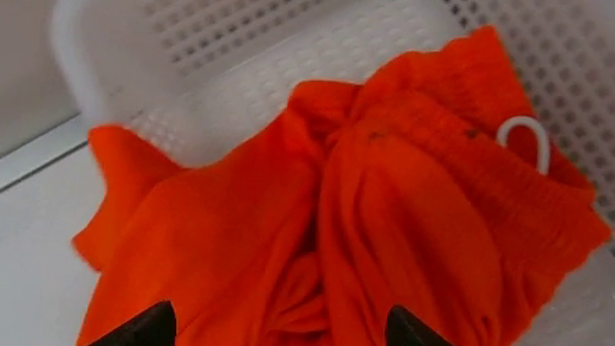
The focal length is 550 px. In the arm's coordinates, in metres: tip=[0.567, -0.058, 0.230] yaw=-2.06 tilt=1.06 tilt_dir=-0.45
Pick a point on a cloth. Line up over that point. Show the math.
Cloth: pixel (378, 196)
Where the gripper would land: (309, 331)
Error right in the image ≈ 0.036 m
Error up in the image ≈ 0.069 m
Image right, in the arm's axes = (cos(yaw), sin(yaw)) = (cos(-2.06), sin(-2.06)) = (-0.470, -0.883)
Image up, in the arm's axes = (-sin(yaw), cos(yaw)) = (0.883, -0.470)
Move = error right × image right + error up × image up = 0.036 × (-0.470, -0.883) + 0.069 × (0.883, -0.470) = (0.044, -0.064) m
Target = tip + move = (0.567, -0.058) + (0.044, -0.064) = (0.611, -0.122) m
Length of the move = √(0.044² + (-0.064)²) = 0.078 m
Lined up before moving (within 0.02 m)? 0.078 ≥ 0.02, so no
